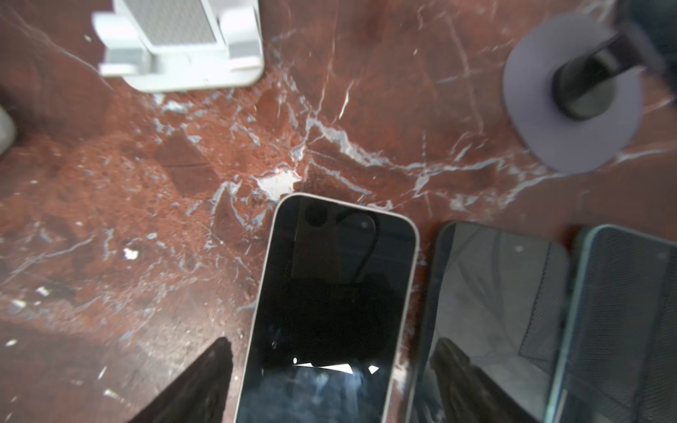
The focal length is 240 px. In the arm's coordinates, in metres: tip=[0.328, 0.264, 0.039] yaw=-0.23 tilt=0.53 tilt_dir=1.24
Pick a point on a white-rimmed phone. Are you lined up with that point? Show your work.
White-rimmed phone: pixel (329, 310)
Spot straight below the gripper: (329, 327)
Error right in the picture ≈ 0.000 m
Error up in the picture ≈ 0.008 m
Picture right, in the arm's axes = (cos(yaw), sin(yaw)) = (cos(-0.23), sin(-0.23)) = (0.974, -0.228)
Picture up, in the arm's axes = (-sin(yaw), cos(yaw)) = (0.228, 0.974)
Move = error right × picture right + error up × picture up = 0.000 × (0.974, -0.228) + 0.008 × (0.228, 0.974) = (0.002, 0.008) m
Target = tip + move = (0.328, 0.264) + (0.002, 0.008) = (0.330, 0.272) m
Length of the move = √(0.002² + 0.008²) = 0.008 m
Lined up (within 0.02 m)? 0.008 < 0.02, so yes
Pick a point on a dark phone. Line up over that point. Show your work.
Dark phone: pixel (491, 322)
Spot straight below the gripper: (329, 327)
Error right in the picture ≈ 0.084 m
Error up in the picture ≈ 0.002 m
Picture right, in the arm's axes = (cos(yaw), sin(yaw)) = (cos(-0.23), sin(-0.23)) = (0.974, -0.228)
Picture up, in the arm's axes = (-sin(yaw), cos(yaw)) = (0.228, 0.974)
Move = error right × picture right + error up × picture up = 0.084 × (0.974, -0.228) + 0.002 × (0.228, 0.974) = (0.082, -0.017) m
Target = tip + move = (0.328, 0.264) + (0.082, -0.017) = (0.410, 0.247) m
Length of the move = √(0.082² + (-0.017)²) = 0.084 m
Lined up to begin with (within 0.02 m)? 0.084 ≥ 0.02, so no
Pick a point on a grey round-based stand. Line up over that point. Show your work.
Grey round-based stand: pixel (531, 121)
Spot straight below the gripper: (329, 327)
Error right in the picture ≈ 0.113 m
Error up in the picture ≈ 0.102 m
Picture right, in the arm's axes = (cos(yaw), sin(yaw)) = (cos(-0.23), sin(-0.23)) = (0.974, -0.228)
Picture up, in the arm's axes = (-sin(yaw), cos(yaw)) = (0.228, 0.974)
Move = error right × picture right + error up × picture up = 0.113 × (0.974, -0.228) + 0.102 × (0.228, 0.974) = (0.133, 0.074) m
Target = tip + move = (0.328, 0.264) + (0.133, 0.074) = (0.461, 0.338) m
Length of the move = √(0.133² + 0.074²) = 0.152 m
Lined up to begin with (within 0.02 m)? 0.152 ≥ 0.02, so no
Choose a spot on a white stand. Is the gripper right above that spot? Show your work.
White stand: pixel (183, 48)
Spot straight below the gripper: (329, 327)
Error right in the picture ≈ -0.068 m
Error up in the picture ≈ 0.121 m
Picture right, in the arm's axes = (cos(yaw), sin(yaw)) = (cos(-0.23), sin(-0.23)) = (0.974, -0.228)
Picture up, in the arm's axes = (-sin(yaw), cos(yaw)) = (0.228, 0.974)
Move = error right × picture right + error up × picture up = -0.068 × (0.974, -0.228) + 0.121 × (0.228, 0.974) = (-0.039, 0.133) m
Target = tip + move = (0.328, 0.264) + (-0.039, 0.133) = (0.289, 0.397) m
Length of the move = √((-0.039)² + 0.133²) = 0.139 m
Lined up (within 0.02 m)? 0.139 ≥ 0.02, so no
